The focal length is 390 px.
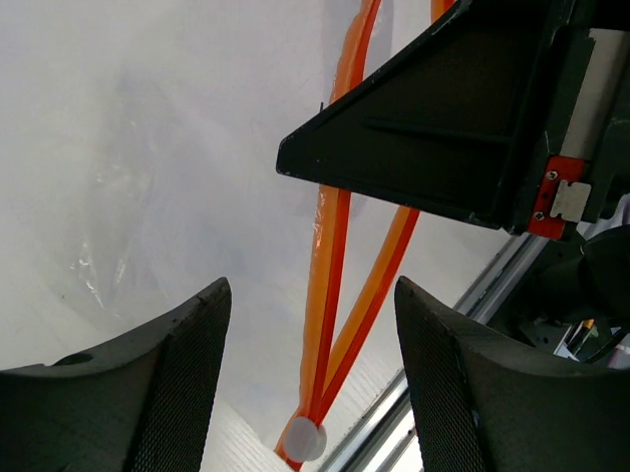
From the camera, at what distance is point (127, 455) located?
7.0cm

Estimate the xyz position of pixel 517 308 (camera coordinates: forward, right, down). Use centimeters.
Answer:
(41.3, 21.5, 7.6)

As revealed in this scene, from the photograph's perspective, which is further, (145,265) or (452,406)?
(145,265)

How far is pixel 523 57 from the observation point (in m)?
0.104

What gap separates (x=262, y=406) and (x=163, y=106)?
0.954 ft

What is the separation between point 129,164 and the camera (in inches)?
13.69

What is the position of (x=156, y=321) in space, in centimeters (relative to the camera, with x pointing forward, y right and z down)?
(10.2, -4.2, 2.2)

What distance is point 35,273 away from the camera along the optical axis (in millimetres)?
298

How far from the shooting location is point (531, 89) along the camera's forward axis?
99 mm

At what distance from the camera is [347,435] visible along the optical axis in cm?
32.9

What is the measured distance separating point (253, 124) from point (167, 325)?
0.332m

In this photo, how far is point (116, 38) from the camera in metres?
0.387

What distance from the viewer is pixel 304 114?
0.423 metres

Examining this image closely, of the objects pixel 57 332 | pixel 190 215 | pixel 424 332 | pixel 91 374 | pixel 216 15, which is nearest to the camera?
pixel 91 374

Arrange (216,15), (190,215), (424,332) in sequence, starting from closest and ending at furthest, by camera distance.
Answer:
(424,332)
(190,215)
(216,15)

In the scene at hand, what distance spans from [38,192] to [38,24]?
17.5 cm

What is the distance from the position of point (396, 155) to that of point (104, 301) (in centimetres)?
27.6

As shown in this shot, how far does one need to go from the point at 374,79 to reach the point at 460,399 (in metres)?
0.096

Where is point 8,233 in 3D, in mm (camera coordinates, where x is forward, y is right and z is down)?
(301, -239, -2)

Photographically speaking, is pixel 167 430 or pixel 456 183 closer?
pixel 167 430

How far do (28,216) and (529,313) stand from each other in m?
0.478

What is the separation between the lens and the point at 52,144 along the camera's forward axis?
0.334m

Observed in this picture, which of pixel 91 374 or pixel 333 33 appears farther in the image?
pixel 333 33
